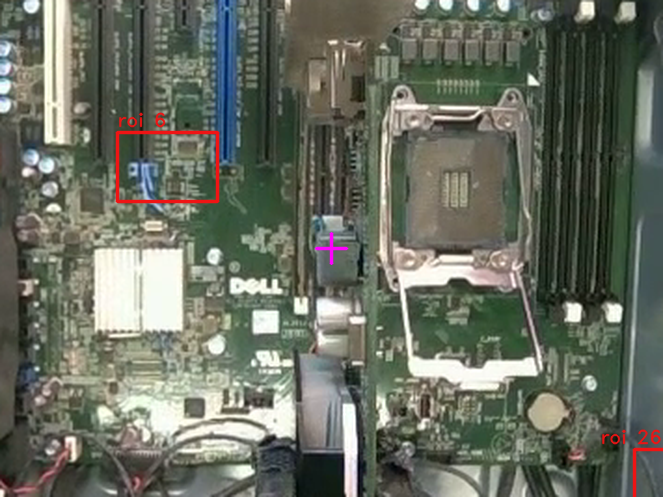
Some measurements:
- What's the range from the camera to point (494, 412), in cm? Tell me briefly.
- 38.5 cm, roughly.
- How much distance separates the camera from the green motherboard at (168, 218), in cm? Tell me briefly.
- Approximately 36.4 cm.
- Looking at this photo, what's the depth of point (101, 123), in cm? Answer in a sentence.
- Its depth is about 35.7 cm.
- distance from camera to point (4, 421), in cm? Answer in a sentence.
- I'd estimate 33.1 cm.
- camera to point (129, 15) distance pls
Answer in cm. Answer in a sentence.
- Point (129, 15) sits about 35.6 cm away.
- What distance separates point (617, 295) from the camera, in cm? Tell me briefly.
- Approximately 38.2 cm.
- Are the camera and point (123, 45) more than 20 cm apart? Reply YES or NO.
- YES
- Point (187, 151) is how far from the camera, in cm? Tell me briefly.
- 36.2 cm, roughly.
